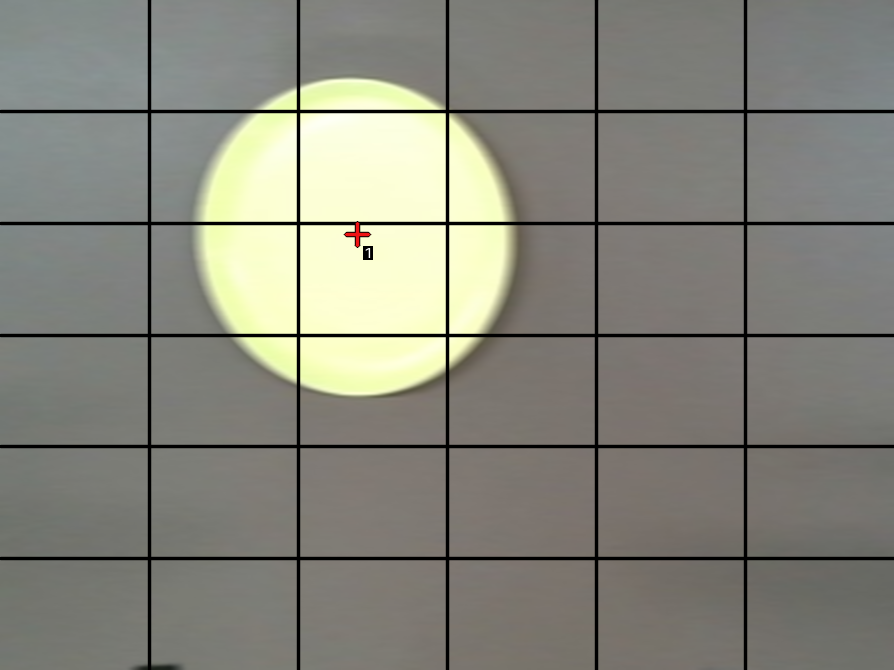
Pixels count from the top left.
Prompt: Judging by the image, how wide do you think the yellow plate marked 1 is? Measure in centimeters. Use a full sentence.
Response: The span of the yellow plate marked 1 from edge to edge is 18.7 centimeters.

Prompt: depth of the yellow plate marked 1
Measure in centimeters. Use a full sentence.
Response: The yellow plate marked 1 appears at a camera distance of 52.8 centimeters.

